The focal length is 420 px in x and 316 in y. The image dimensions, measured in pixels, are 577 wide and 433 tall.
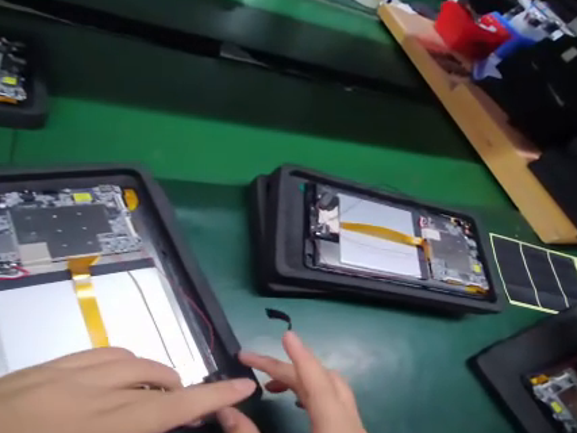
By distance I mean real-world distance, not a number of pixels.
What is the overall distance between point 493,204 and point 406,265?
1.006 feet

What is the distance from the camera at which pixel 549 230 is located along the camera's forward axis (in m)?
0.599

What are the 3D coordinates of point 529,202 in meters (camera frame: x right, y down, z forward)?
(0.349, -0.023, 0.627)

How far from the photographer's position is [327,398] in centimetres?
20.2

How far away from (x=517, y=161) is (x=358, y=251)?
41.2 cm

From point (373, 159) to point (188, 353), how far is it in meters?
0.423

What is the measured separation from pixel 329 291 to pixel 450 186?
0.348m

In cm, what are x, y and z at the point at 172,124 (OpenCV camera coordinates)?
(-11.8, -12.0, 44.1)

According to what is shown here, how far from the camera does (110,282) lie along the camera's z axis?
26.2 cm

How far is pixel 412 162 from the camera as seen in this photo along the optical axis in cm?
61.2

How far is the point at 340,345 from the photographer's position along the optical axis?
0.348m

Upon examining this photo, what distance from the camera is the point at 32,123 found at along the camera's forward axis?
368mm

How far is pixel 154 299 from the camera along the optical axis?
26.7 cm

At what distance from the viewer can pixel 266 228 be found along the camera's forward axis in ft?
1.203

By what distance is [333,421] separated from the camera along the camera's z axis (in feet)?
0.652

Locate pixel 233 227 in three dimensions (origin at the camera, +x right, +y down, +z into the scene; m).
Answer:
(-0.052, 0.016, 0.395)
